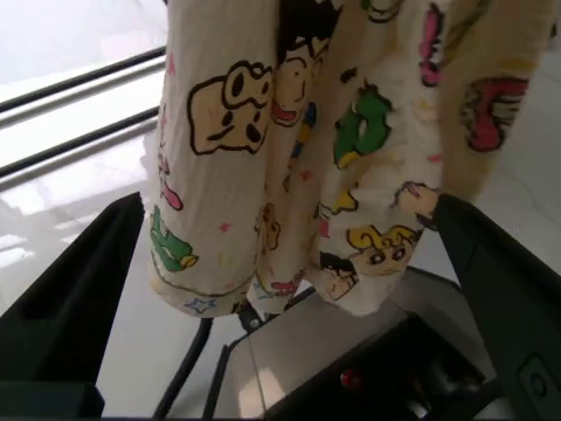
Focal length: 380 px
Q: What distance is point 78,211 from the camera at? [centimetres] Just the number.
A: 73.9
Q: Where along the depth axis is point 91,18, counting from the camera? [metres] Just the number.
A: 0.891
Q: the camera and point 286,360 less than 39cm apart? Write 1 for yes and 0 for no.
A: 0
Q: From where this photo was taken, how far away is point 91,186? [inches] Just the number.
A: 30.0
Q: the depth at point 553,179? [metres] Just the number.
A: 1.029
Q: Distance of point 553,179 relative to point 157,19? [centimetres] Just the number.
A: 109.4
